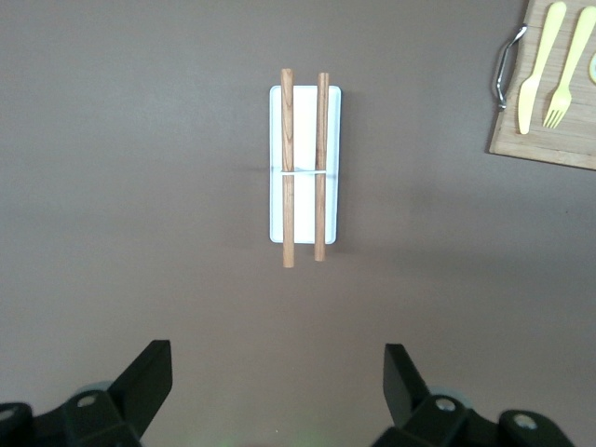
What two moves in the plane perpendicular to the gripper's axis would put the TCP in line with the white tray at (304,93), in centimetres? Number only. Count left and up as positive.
[-1.6, 22.6]
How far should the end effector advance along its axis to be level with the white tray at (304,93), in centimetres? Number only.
38.5
